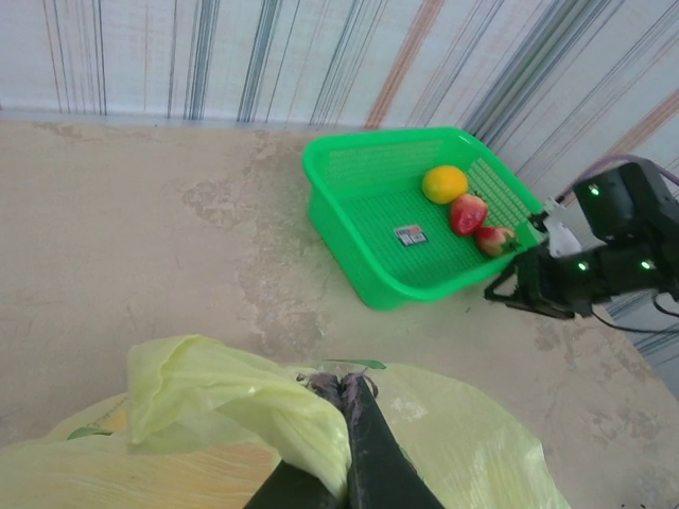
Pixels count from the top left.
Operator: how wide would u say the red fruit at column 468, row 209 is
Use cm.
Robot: 5.4cm
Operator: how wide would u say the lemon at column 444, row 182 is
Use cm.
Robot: 7.3cm
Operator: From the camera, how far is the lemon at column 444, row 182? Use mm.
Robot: 680mm
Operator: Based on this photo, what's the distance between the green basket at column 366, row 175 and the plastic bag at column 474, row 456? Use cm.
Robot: 44.9cm
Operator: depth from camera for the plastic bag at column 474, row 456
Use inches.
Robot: 10.6in
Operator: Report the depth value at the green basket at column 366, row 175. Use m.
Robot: 0.639m
